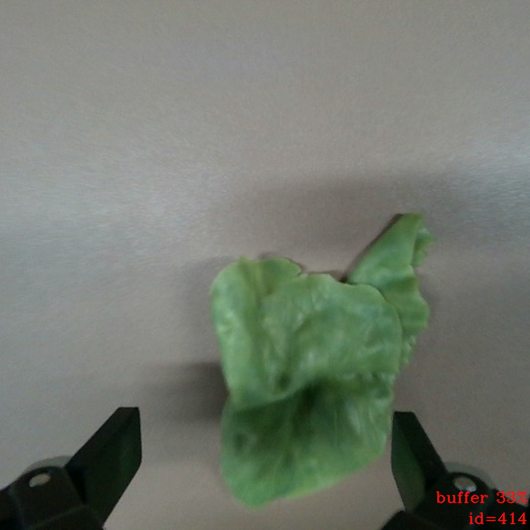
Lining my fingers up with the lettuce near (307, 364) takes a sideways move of fifteen millimetres right.
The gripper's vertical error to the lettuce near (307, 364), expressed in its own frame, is twenty-six millimetres up.
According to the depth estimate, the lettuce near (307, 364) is one hundred sixty-two millimetres from the camera.
